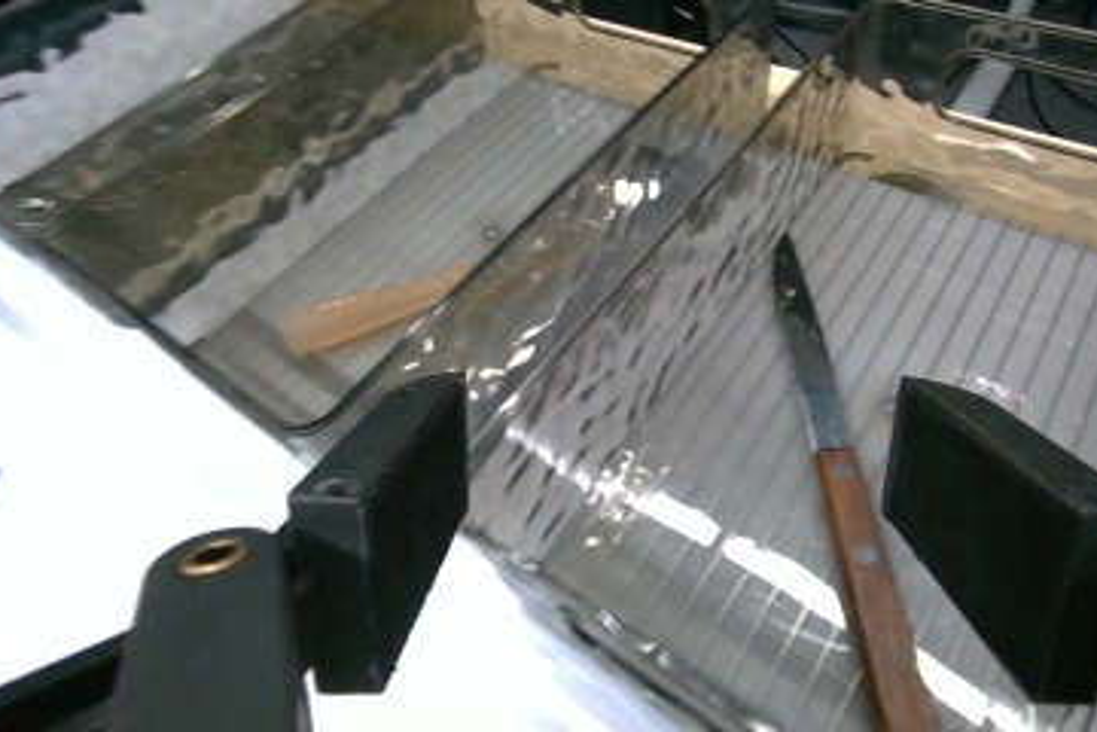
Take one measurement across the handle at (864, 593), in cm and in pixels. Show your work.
True span ≈ 1.4 cm
Opposite edges: (847, 599), (894, 585)
Span in the image = √((894 - 847)² + (599 - 585)²) = 49 px
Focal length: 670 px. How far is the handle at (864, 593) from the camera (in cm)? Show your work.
Distance from the camera = focal length · true span / span in the image = 670 · 1.4 / 49 = 19.1 cm
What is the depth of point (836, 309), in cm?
26.6
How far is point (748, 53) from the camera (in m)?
0.28
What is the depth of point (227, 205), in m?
0.28
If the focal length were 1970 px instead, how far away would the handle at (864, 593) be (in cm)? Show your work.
Distance from the camera = focal length · true span / span in the image = 1970 · 1.4 / 49 = 56.3 cm
